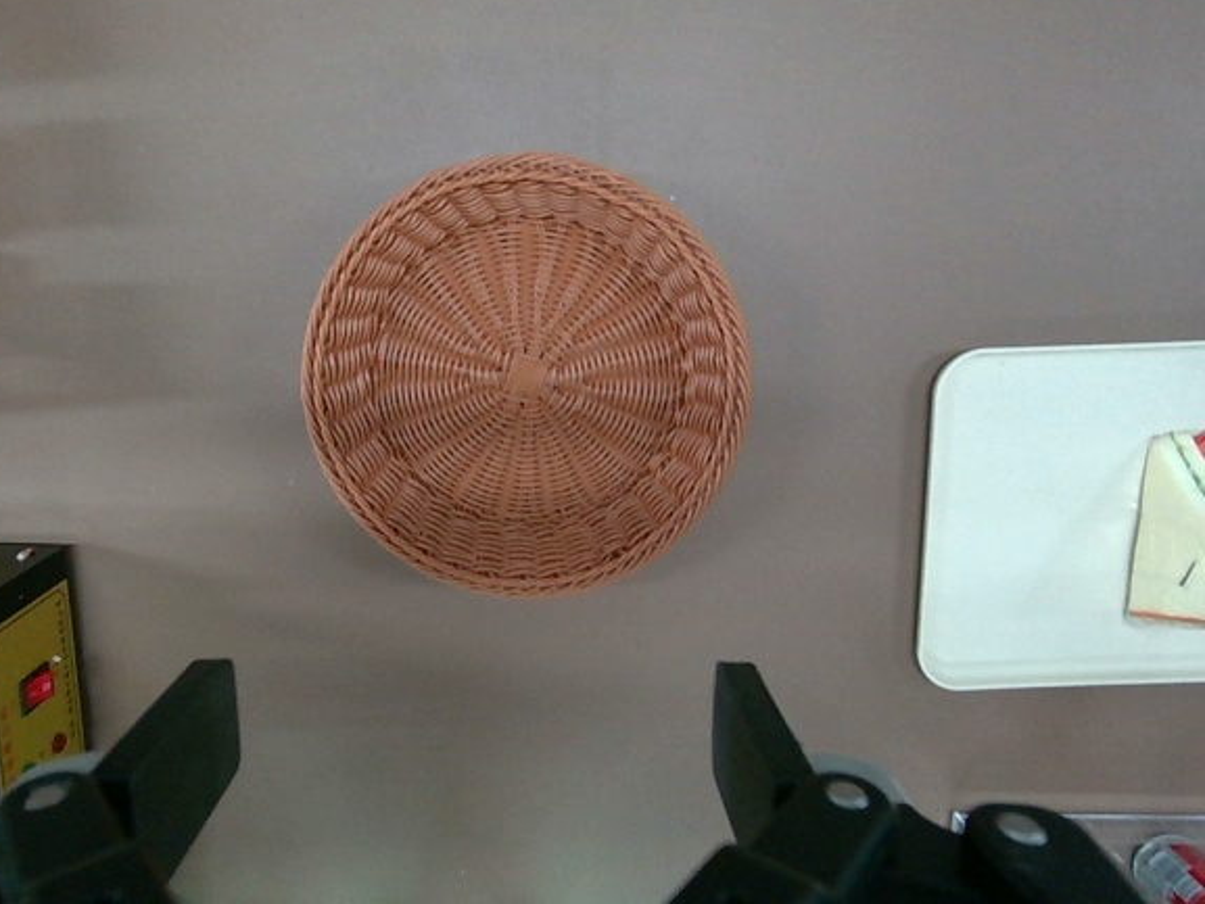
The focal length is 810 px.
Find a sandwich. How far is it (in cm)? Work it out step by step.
Pixel: (1172, 556)
Edge pixels: (1165, 435), (1165, 619)
Span in the image = 619 − 435 = 184 px
True span ≈ 14.2 cm
Depth = focal length × true span ÷ span in the image = 810 × 14.2 ÷ 184 = 62.5 cm
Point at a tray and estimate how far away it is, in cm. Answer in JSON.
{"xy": [1038, 531], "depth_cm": 60.5}
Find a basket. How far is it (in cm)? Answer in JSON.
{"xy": [527, 370], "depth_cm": 57.2}
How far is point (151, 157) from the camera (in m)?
0.560
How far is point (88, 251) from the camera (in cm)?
57.3
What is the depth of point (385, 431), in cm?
57.9
